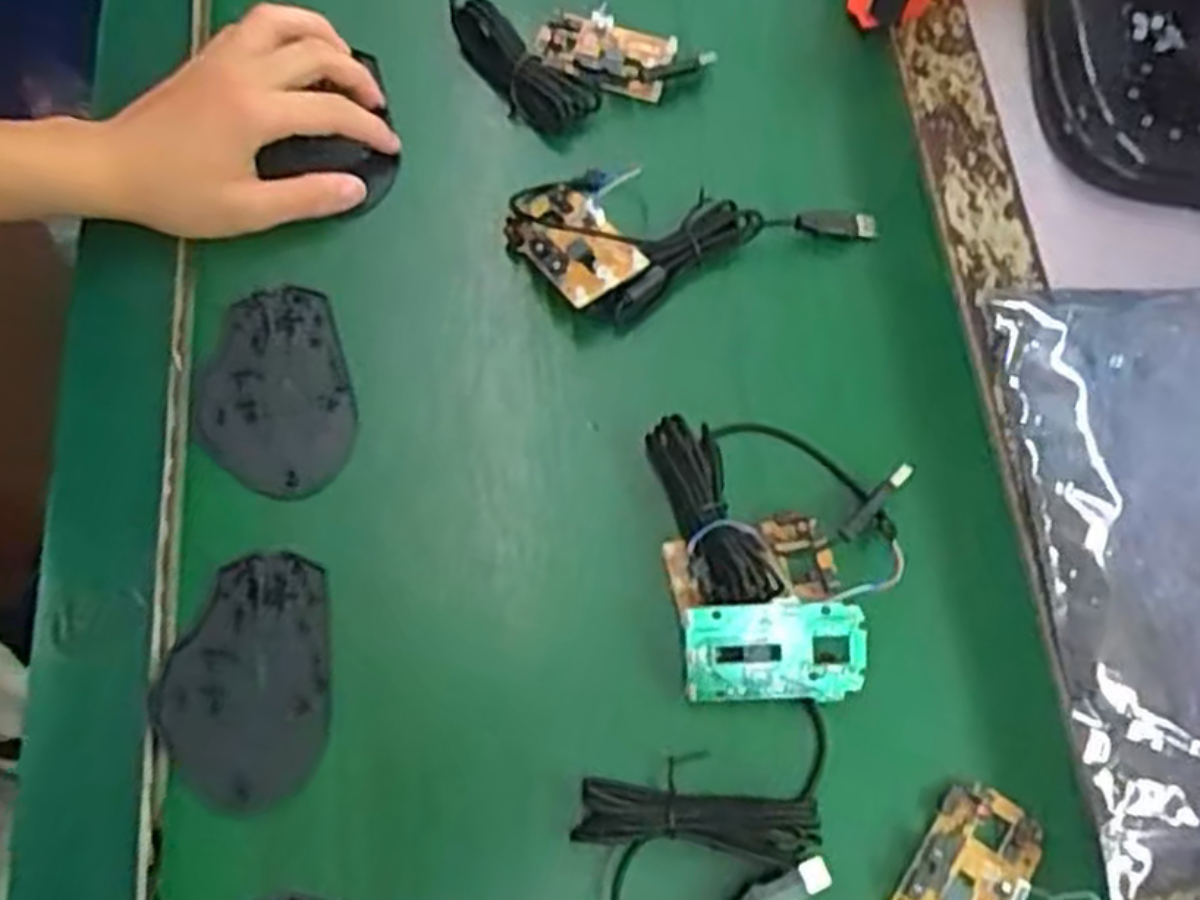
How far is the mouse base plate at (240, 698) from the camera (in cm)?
45.2
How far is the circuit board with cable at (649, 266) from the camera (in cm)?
54.8
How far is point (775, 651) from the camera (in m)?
0.45
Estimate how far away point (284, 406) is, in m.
0.50
